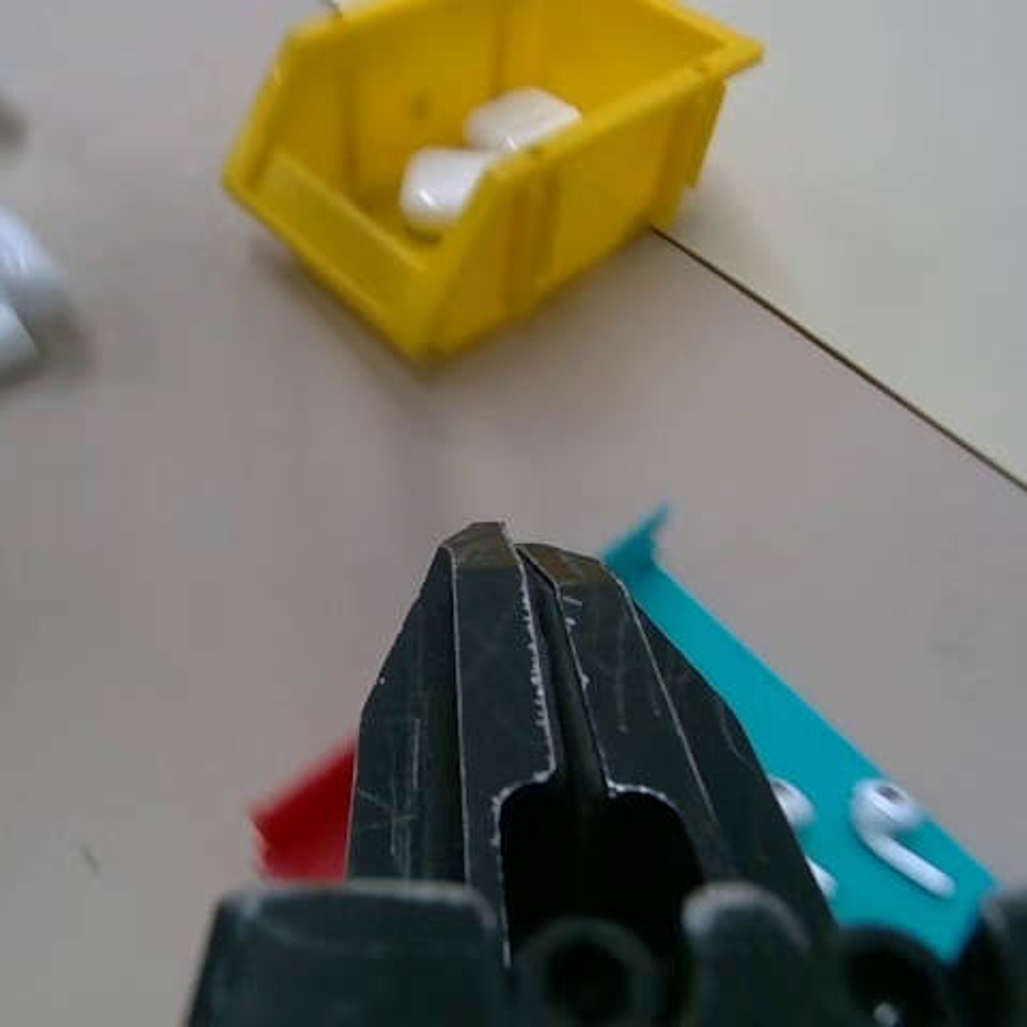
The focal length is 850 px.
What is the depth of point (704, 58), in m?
0.29
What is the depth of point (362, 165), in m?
0.33
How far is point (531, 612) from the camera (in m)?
0.07
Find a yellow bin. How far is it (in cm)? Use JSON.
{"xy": [422, 281], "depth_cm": 26.9}
